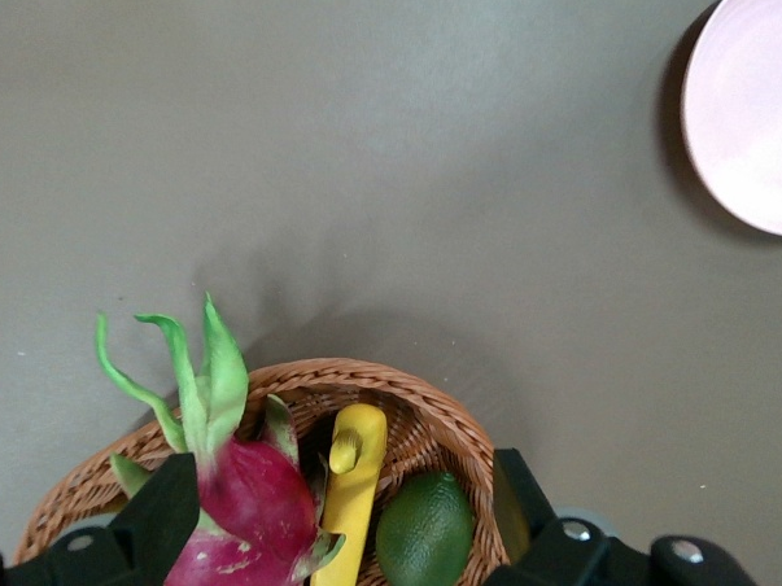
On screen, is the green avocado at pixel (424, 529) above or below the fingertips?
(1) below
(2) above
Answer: 1
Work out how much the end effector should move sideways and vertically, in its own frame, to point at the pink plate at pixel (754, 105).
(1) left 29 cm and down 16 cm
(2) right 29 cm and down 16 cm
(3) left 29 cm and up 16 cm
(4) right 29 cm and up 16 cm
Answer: 4
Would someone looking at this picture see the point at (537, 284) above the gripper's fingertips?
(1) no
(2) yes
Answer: 2
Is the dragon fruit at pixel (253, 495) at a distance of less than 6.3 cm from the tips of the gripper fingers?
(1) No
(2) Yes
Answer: 1
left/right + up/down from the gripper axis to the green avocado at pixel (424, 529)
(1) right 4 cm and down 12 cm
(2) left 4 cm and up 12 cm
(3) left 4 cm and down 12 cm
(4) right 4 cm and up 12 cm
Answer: 1
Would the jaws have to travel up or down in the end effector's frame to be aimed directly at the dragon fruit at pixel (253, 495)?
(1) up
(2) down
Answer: 2
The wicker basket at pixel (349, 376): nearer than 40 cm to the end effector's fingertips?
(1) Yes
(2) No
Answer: 1
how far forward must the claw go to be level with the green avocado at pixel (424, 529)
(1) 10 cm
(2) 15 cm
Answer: 2
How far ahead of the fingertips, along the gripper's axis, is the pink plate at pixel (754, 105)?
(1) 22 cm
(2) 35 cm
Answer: 1
